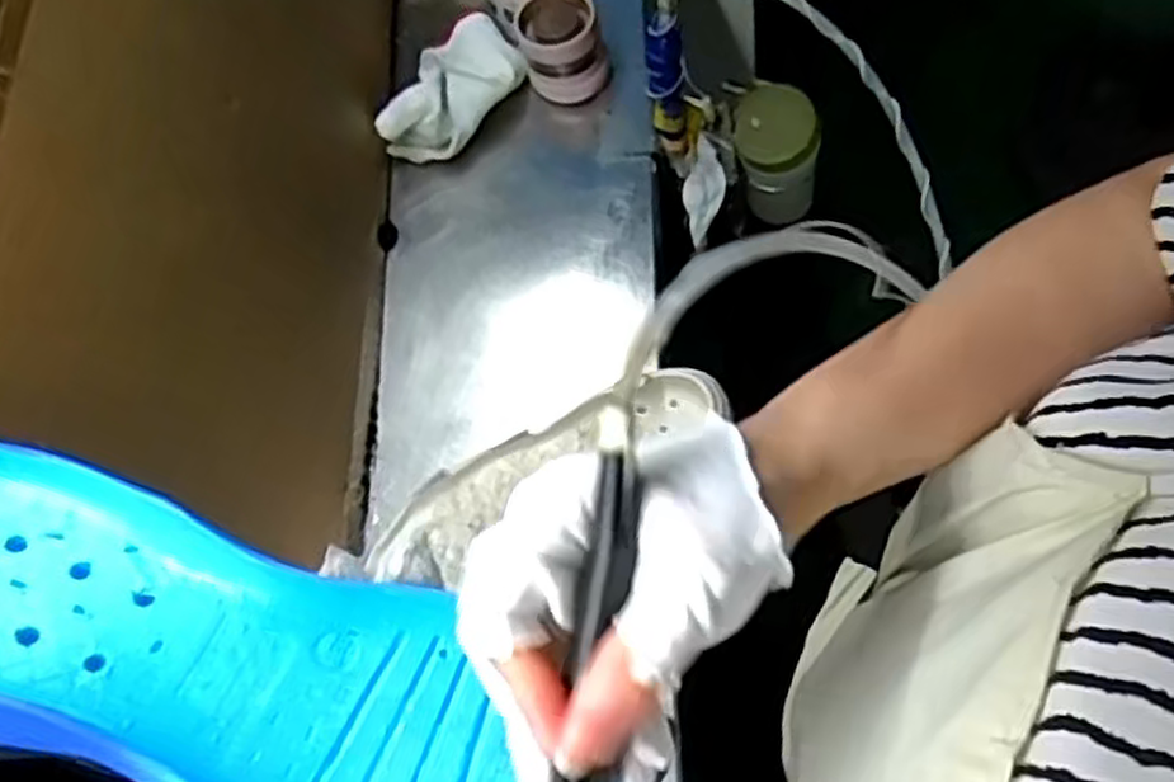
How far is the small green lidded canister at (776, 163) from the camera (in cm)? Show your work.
Opposite edges: (776, 83), (776, 227)
Real size ≈ 13.4 cm
Size in pixels = 227 − 83 = 144 px
Focal length ≈ 980 px
Distance = focal length × real size / size in pixels = 980 × 13.4 / 144 = 91.2 cm
